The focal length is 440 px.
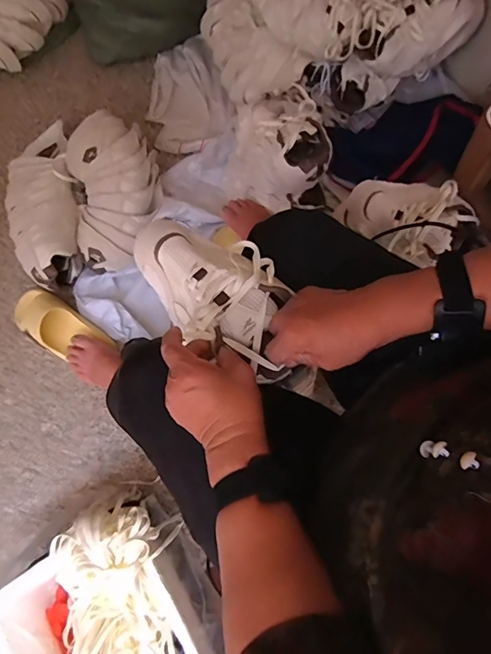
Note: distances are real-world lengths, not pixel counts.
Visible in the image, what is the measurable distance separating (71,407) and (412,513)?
32.13 inches

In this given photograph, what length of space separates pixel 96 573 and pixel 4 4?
1351 millimetres

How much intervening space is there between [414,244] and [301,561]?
533mm

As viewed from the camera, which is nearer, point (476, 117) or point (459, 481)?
point (459, 481)

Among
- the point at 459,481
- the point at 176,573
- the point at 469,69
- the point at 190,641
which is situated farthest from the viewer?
the point at 469,69

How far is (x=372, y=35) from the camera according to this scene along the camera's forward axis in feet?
2.745

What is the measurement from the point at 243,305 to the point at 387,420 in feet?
0.643

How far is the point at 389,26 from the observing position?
824 millimetres

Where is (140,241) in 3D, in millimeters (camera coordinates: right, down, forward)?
(-117, -96, 496)

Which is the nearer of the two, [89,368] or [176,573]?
[176,573]

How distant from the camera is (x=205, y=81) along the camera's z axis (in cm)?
112.1

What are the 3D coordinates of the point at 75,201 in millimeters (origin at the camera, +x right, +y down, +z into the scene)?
(-392, -291, 1024)

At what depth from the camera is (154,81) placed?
46.29 inches

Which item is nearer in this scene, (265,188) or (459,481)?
(459,481)

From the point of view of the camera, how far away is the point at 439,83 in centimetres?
104.4

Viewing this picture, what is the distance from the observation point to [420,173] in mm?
940

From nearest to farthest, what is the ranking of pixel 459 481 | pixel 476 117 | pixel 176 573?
pixel 459 481
pixel 176 573
pixel 476 117

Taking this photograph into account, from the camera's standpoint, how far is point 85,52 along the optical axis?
4.209 ft

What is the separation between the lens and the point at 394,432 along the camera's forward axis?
1.075 ft

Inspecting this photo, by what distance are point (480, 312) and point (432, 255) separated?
377 mm

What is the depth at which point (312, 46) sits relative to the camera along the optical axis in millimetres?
833

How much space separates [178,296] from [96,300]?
1.664 ft

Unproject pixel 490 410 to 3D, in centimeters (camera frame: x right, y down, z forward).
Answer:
(14.5, 4.9, 26.0)
